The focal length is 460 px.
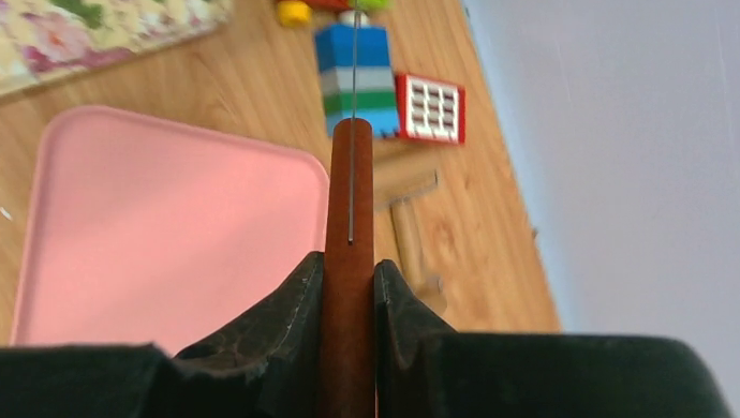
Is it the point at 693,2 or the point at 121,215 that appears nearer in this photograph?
the point at 121,215

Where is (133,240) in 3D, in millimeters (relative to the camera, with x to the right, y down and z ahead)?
(-173, 23, 335)

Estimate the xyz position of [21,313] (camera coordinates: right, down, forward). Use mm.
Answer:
(-226, 68, 296)

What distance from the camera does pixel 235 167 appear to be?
0.38 meters

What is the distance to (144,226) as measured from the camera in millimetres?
340

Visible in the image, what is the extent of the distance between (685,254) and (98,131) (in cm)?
59.6

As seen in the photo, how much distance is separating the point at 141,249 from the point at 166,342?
7.4 centimetres

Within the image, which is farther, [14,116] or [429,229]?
[429,229]

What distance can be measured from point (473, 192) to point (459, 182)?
0.088 ft

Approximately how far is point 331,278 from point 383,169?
0.33m

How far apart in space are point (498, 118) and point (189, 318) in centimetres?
43.5

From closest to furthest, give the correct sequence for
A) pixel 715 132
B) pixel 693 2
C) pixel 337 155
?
pixel 337 155 → pixel 693 2 → pixel 715 132

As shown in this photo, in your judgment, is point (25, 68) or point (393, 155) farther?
point (393, 155)

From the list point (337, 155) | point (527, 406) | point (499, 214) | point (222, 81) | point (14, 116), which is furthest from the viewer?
point (499, 214)

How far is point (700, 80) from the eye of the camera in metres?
0.43

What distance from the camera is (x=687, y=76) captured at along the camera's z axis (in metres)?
0.44

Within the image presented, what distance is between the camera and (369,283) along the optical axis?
0.396 feet

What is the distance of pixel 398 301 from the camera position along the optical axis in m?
0.10

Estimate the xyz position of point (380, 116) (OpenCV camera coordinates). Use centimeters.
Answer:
(1.0, -8.8, 43.5)

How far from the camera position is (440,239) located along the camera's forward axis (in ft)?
1.74

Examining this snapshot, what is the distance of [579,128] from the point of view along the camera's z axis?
53.7cm

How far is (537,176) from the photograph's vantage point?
0.61 meters

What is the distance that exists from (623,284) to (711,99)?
0.26 m
